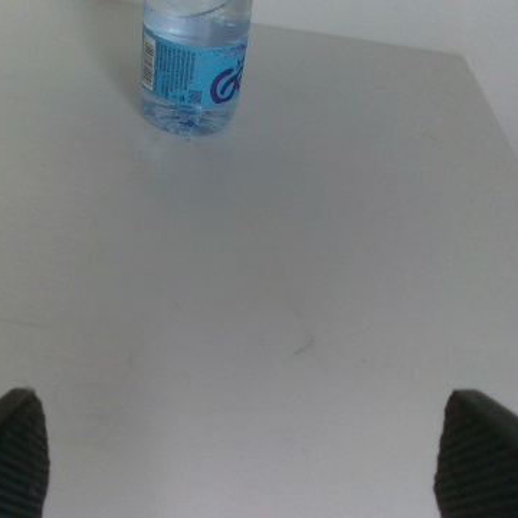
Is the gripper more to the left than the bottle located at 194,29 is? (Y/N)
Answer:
N
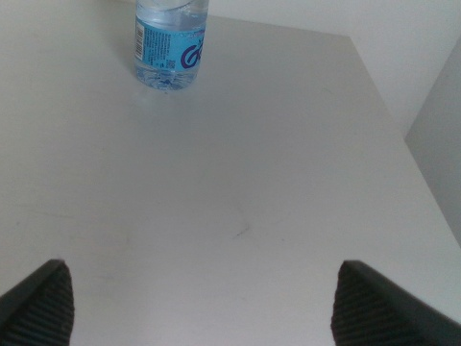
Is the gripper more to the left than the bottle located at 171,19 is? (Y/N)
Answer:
N
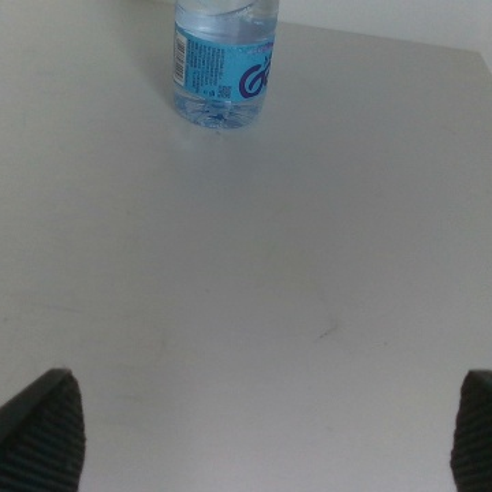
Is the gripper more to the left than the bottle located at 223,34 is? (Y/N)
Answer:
N
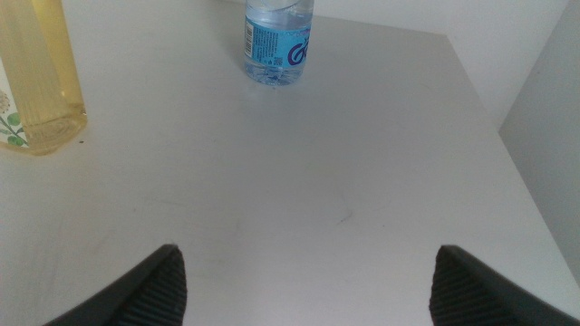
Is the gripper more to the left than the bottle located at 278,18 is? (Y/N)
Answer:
N
